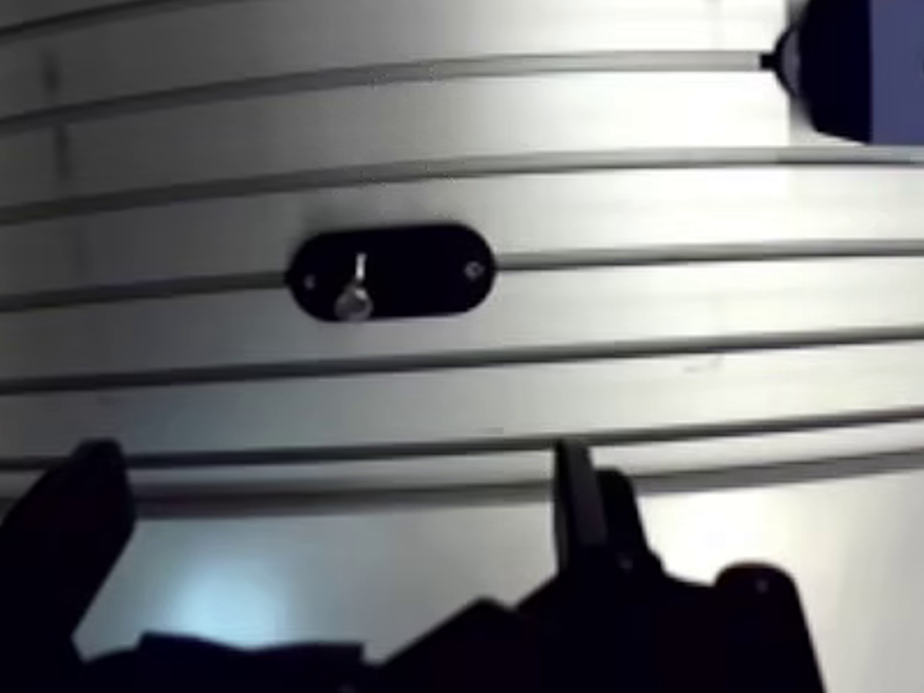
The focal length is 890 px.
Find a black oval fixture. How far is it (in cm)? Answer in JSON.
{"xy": [398, 271], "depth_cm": 43.4}
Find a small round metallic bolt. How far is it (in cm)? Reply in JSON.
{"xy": [354, 306], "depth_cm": 40.1}
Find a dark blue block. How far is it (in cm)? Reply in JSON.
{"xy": [899, 61], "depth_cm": 35.1}
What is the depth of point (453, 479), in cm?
48.9
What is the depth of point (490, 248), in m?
0.447
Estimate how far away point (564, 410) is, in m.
0.477
